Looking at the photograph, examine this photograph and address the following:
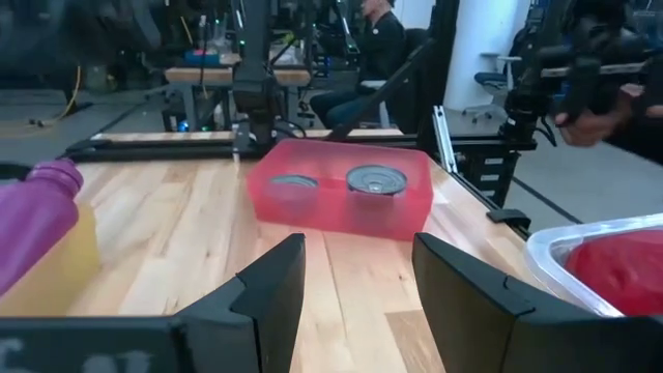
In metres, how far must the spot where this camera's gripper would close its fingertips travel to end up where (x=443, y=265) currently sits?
0.032

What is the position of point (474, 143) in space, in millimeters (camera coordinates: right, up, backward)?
(324, 106, -767)

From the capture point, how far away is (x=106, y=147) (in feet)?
2.263

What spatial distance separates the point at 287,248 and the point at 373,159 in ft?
1.648

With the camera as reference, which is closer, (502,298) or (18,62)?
(502,298)

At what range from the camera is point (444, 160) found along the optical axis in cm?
68.4

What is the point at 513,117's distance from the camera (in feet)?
2.598

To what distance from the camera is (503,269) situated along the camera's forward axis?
0.405 m

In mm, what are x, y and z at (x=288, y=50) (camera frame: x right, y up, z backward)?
(-297, 916, -2198)

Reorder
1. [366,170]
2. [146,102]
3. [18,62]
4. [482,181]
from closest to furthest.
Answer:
[18,62] < [366,170] < [482,181] < [146,102]

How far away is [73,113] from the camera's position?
147.99 inches

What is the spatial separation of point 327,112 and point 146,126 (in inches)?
81.15

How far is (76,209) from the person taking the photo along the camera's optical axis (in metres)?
0.348

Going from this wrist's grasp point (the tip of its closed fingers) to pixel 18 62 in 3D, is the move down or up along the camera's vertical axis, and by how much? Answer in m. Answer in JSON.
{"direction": "up", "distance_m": 0.120}

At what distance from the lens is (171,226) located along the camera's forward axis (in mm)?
467

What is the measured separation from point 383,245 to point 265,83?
1.263ft

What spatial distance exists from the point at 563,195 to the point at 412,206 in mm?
2625

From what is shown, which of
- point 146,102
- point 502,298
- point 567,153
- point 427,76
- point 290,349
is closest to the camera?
point 502,298

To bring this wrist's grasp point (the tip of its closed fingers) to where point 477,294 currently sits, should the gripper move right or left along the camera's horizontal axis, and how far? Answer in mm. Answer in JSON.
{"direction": "right", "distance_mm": 19}

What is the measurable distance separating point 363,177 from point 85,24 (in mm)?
339

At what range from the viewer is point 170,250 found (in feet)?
1.375

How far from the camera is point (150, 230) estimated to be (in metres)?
0.455

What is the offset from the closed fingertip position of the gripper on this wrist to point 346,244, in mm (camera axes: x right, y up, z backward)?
(7, -52, -333)

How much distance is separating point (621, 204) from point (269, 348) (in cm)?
310.7

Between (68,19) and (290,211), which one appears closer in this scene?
(68,19)

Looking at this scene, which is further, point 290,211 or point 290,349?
point 290,211

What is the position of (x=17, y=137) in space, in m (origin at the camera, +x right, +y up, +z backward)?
(-2.899, 0.479, -3.039)
